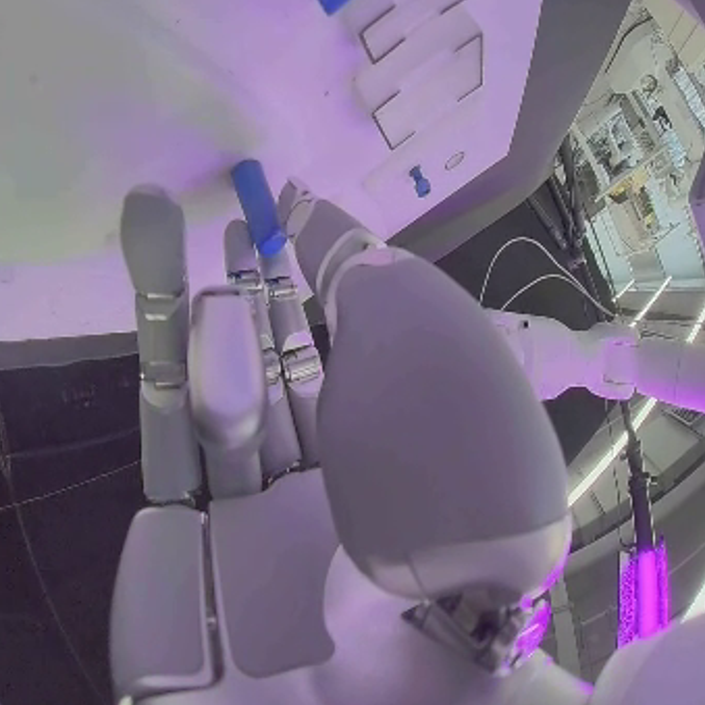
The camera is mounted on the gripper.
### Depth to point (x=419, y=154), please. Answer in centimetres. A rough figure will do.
I'd say 20 centimetres.

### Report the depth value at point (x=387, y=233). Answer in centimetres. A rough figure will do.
34 centimetres, roughly.

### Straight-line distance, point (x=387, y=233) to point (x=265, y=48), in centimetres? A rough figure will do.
27 centimetres

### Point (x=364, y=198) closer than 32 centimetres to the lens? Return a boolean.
true

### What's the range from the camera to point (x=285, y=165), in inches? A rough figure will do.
I'd estimate 6 inches.

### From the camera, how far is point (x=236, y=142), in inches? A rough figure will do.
Roughly 5 inches from the viewpoint.

